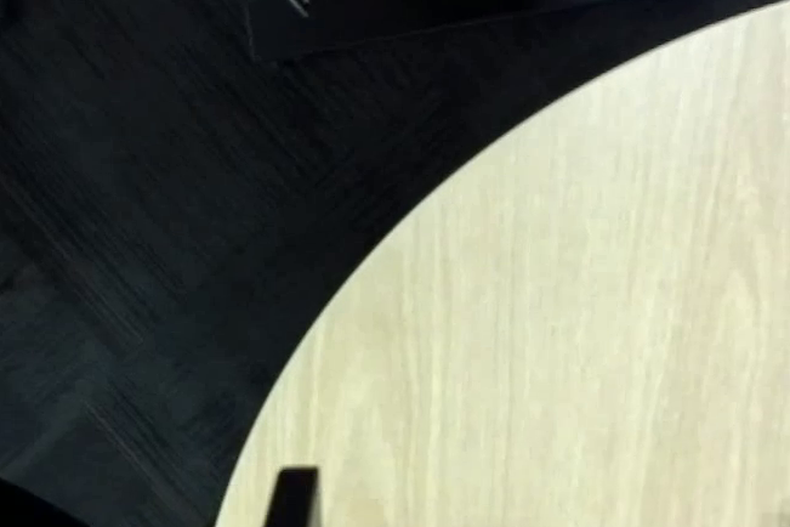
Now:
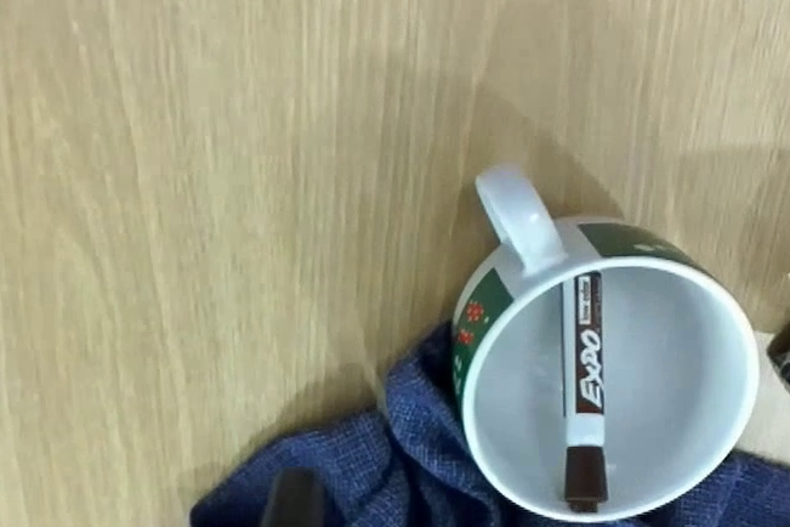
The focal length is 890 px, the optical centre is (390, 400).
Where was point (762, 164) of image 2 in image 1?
out of view
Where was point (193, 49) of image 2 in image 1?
out of view
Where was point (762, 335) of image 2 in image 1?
out of view
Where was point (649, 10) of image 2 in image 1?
out of view
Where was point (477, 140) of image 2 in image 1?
out of view
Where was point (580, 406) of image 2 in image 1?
out of view
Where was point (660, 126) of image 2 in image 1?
out of view
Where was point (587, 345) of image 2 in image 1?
out of view
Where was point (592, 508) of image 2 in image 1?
out of view
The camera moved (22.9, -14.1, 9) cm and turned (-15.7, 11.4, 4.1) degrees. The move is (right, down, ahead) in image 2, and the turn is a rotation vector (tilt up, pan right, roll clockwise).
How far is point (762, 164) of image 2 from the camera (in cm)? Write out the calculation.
Same point in image 1: out of view, so can't triangulate
Depth ~ 40.8 cm
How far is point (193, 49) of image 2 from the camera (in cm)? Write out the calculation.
Same point in image 1: out of view, so can't triangulate
Depth ~ 36.4 cm
